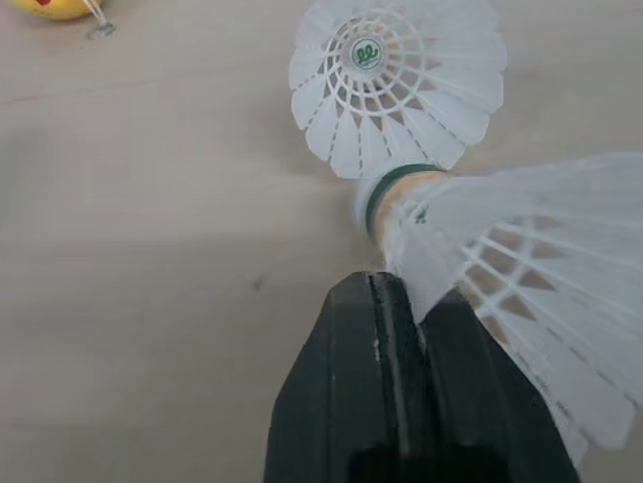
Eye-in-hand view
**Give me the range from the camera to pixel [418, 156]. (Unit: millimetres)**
164mm.

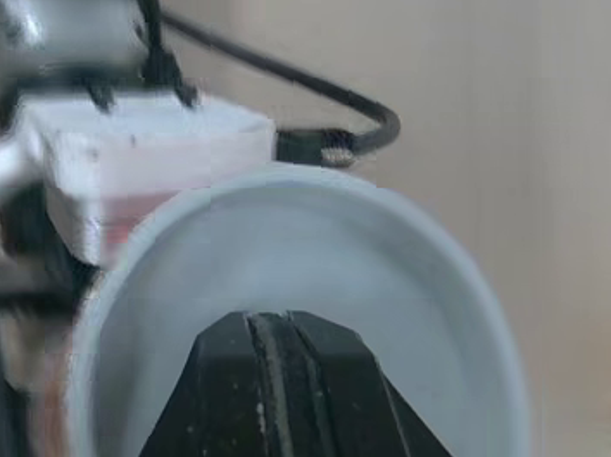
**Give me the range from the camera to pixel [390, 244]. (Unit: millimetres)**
111mm.

